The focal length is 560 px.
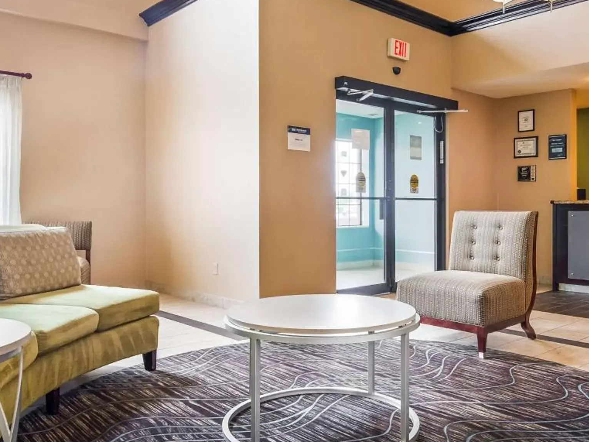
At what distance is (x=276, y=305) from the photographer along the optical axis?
2.64 m

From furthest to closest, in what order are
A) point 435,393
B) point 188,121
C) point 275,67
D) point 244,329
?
point 188,121 → point 275,67 → point 435,393 → point 244,329

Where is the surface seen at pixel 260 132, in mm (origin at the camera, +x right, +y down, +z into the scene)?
(-273, -733, 4664)

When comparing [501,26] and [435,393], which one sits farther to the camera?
[501,26]

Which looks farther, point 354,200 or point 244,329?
point 354,200

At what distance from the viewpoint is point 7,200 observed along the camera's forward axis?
545 cm

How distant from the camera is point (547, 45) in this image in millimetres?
5421

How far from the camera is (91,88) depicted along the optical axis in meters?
5.99

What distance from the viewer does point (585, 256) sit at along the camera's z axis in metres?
5.91

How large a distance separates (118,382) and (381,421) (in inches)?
58.3

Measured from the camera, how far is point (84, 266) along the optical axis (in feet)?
16.1

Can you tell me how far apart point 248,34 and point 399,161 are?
2.19 m

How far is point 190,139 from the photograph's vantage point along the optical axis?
5610mm

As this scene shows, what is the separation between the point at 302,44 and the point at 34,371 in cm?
355

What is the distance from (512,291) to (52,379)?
9.13 feet

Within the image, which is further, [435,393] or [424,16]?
[424,16]

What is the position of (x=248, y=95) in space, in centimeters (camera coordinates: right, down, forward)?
(-38, -107, 477)

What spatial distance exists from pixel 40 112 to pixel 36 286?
3019 millimetres

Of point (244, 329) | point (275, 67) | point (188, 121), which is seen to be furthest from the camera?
point (188, 121)

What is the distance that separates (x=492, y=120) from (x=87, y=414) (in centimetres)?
604

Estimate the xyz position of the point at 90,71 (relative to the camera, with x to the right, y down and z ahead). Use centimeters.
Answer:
(-210, -155, 598)

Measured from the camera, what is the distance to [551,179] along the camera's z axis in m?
6.44

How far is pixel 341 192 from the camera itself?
5601 millimetres
